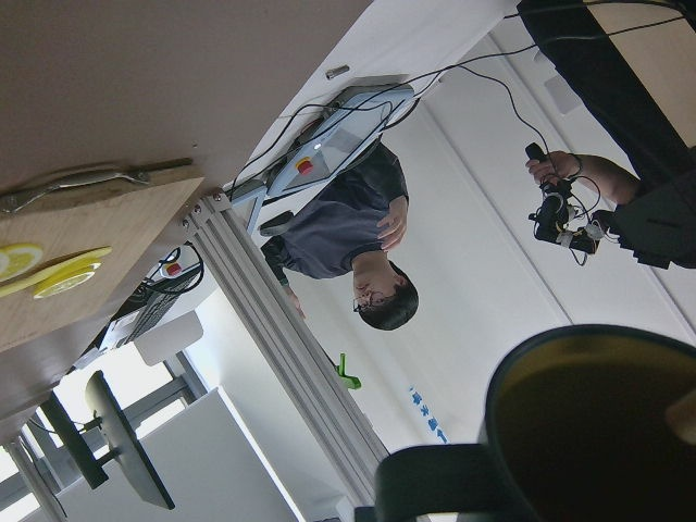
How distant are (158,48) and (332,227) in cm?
130.2

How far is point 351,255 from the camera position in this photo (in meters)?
1.677

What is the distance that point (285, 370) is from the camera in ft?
1.829

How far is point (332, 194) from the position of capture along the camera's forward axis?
5.066 feet

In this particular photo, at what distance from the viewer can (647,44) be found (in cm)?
78.5

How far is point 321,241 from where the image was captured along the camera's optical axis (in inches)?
64.95

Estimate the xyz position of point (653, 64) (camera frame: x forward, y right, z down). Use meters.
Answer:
(0.800, 0.484, -0.317)

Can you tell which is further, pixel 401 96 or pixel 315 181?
pixel 315 181

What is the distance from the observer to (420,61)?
90.5cm

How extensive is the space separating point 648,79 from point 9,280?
36.46 inches

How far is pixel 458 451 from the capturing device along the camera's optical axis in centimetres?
12.5

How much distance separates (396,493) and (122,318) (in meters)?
1.030

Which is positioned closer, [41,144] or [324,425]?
[41,144]

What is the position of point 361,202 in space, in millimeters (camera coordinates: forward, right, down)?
(1530, 39, -185)

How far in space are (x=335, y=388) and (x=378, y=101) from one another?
0.546m

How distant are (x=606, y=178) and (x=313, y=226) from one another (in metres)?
0.845

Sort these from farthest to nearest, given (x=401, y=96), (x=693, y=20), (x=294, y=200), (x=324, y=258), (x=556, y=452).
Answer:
(x=324, y=258), (x=294, y=200), (x=401, y=96), (x=693, y=20), (x=556, y=452)

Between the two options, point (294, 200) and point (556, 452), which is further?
point (294, 200)

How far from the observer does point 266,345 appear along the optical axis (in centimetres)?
56.3

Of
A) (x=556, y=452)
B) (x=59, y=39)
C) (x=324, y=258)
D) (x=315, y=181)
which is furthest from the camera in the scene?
(x=324, y=258)

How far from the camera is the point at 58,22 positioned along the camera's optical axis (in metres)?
0.244

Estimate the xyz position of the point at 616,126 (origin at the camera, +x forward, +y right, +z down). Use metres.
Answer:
(1.264, 0.669, -0.344)

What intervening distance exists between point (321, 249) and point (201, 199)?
1108mm
